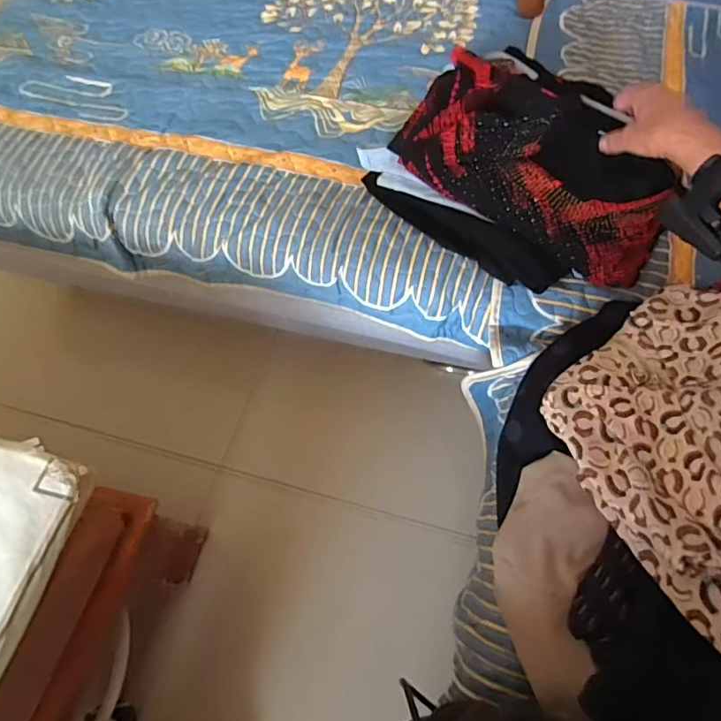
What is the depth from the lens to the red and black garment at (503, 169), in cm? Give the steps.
Edges: (415, 107), (654, 251)
True span across the line of sight ≈ 31.2 cm
Span in the image = √((654 − 415)² + (251 − 107)²) = 279 px
Focal length ≈ 510 px
Distance = focal length × true span / span in the image = 510 × 31.2 / 279 = 57.0 cm
